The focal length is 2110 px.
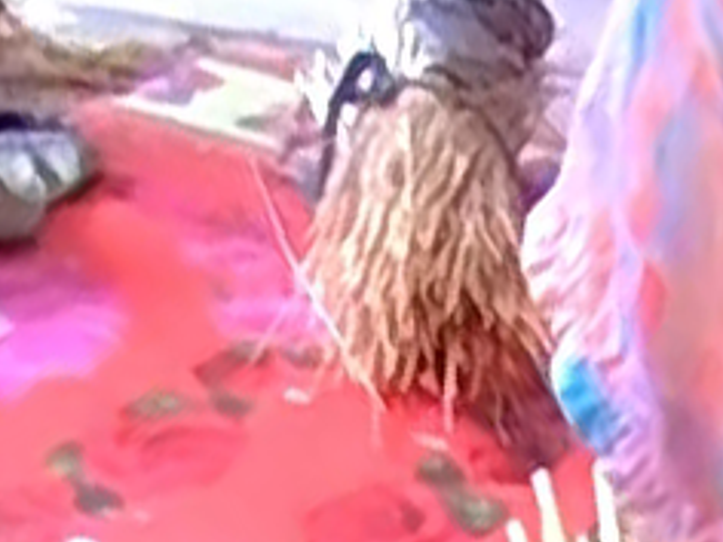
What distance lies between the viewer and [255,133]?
2136 millimetres

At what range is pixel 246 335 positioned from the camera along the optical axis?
1.649m

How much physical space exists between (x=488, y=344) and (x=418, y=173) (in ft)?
0.674

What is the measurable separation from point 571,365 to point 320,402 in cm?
125.9

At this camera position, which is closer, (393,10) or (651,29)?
(651,29)

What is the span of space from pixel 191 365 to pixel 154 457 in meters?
0.148

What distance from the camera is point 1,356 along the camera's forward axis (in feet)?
5.205

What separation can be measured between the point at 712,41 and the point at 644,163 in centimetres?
2.3

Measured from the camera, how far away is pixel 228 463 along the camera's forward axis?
4.849ft

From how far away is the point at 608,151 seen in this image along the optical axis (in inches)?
11.75

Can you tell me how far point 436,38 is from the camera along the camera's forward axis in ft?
6.290

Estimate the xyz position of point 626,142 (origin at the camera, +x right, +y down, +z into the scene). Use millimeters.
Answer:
(36, -17, 291)

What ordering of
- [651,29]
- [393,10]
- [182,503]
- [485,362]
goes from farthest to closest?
[393,10], [485,362], [182,503], [651,29]

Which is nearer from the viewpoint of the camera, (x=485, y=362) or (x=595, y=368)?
(x=595, y=368)

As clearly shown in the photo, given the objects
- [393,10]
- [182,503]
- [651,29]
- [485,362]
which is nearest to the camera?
[651,29]

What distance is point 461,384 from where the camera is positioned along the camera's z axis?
1.550 metres

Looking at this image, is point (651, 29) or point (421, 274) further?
point (421, 274)

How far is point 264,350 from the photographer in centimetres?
160.6

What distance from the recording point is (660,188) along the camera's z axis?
0.278 meters

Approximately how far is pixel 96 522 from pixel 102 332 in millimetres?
281

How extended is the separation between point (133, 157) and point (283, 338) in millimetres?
457

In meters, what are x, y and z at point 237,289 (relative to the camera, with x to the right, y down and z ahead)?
(-0.105, 0.016, 1.779)

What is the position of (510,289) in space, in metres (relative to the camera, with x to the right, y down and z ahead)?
(0.111, 0.014, 1.592)
